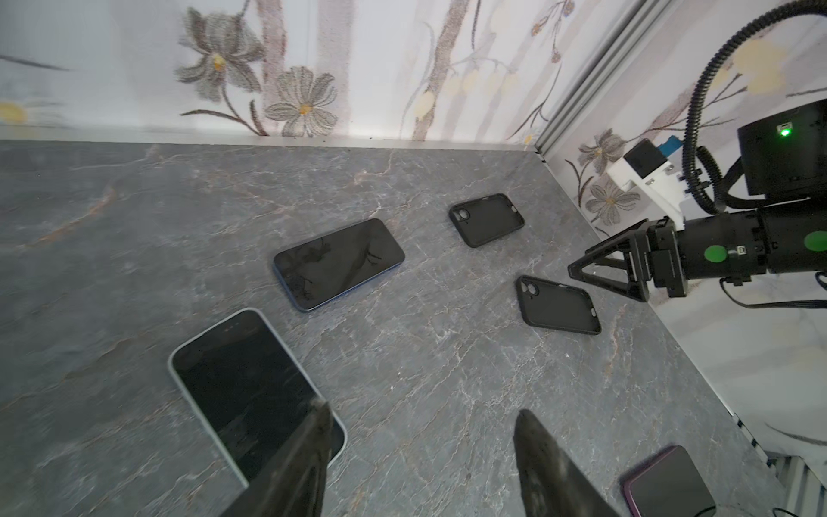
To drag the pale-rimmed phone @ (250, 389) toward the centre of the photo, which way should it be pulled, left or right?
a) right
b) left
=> a
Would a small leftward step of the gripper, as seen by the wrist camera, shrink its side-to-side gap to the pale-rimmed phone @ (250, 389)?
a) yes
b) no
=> a
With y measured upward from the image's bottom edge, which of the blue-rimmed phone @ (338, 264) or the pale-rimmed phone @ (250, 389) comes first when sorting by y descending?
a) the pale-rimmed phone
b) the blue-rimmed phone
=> b
